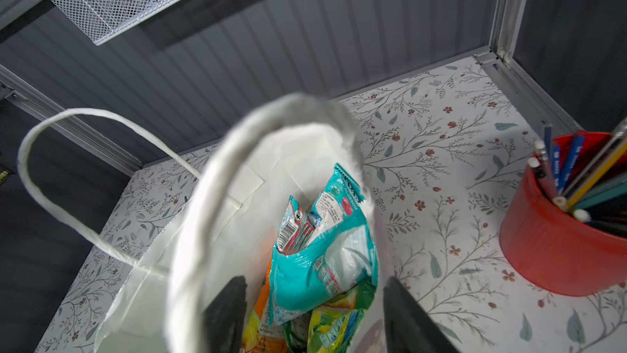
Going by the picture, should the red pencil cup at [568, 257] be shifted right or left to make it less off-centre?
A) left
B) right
A
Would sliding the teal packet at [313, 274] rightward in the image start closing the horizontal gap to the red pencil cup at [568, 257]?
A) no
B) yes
B
